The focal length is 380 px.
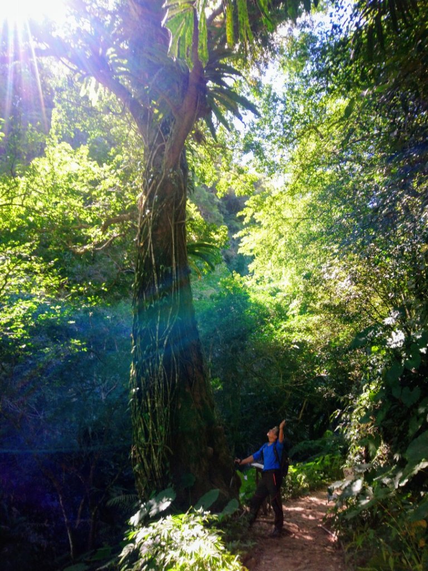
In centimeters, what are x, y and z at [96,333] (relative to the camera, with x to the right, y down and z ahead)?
(-211, 86, 683)

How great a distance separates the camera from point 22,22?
5.70 meters

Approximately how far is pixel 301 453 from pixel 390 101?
7.75 meters

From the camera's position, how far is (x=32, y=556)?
5922 mm

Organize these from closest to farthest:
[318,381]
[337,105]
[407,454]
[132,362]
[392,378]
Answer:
[407,454] < [392,378] < [132,362] < [337,105] < [318,381]

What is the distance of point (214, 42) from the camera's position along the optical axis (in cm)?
549

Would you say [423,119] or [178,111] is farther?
[178,111]

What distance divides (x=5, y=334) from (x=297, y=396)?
22.1 feet

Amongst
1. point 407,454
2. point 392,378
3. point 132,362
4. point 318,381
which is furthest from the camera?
point 318,381

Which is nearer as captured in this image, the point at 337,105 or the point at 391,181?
the point at 391,181

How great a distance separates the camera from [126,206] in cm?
837

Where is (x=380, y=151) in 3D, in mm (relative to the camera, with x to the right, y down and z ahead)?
(1992, -1598, 4566)

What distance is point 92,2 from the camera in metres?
5.90

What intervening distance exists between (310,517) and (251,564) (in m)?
1.89

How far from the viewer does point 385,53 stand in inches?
150

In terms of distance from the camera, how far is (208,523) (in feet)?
12.2

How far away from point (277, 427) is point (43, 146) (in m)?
10.4

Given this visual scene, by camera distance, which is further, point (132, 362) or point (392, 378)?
point (132, 362)

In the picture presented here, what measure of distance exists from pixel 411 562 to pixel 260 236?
29.8 ft

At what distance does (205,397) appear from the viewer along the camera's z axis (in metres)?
4.75

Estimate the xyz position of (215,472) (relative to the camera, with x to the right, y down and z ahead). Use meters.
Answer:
(0.02, 2.19, 4.47)

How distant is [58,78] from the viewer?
782 centimetres

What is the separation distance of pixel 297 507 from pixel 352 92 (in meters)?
6.36
